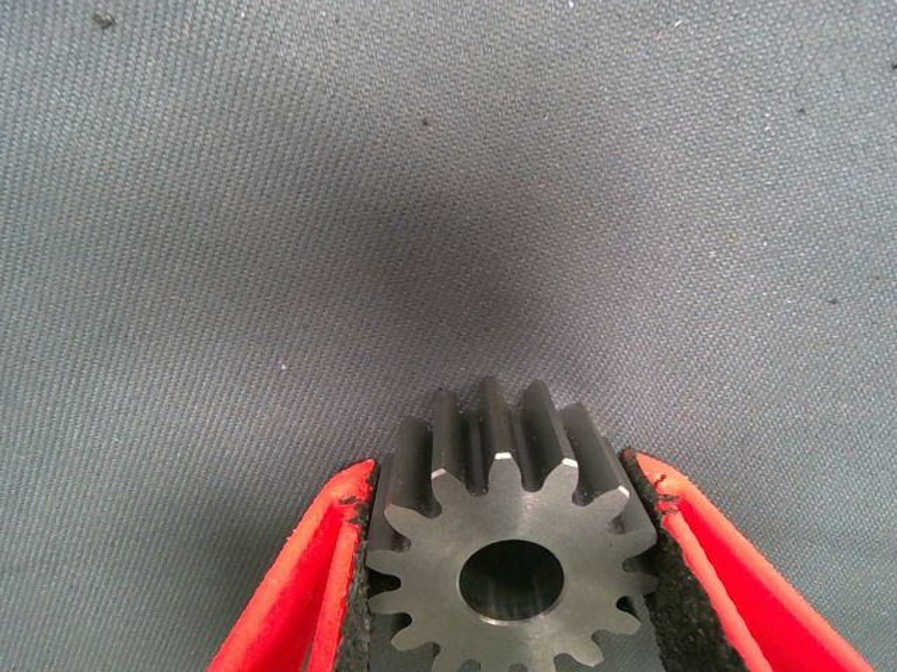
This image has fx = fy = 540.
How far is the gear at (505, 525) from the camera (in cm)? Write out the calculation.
True span: about 3.8 cm
Edge pixels: (372, 525), (651, 525)
Apparent span = 651 - 372 = 279 px
Distance from the camera = focal length * true span / apparent span = 540 * 3.8 / 279 = 7.4 cm
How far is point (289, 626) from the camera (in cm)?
6.5
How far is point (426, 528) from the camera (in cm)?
7.1
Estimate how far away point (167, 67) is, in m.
0.074
